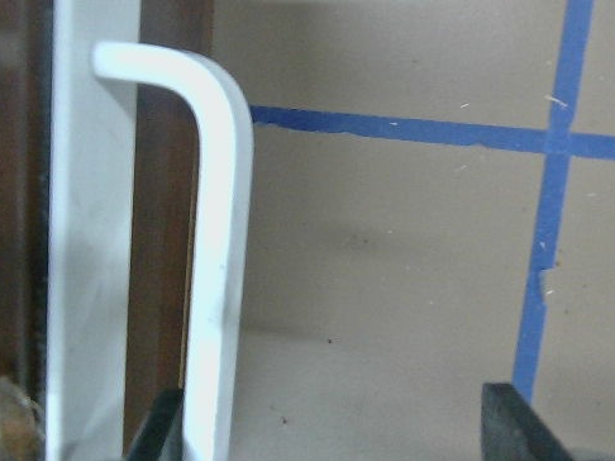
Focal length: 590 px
TCP correction for the white bar handle seen at (218,270) ... 2.7 centimetres left, then 4.7 centimetres up.
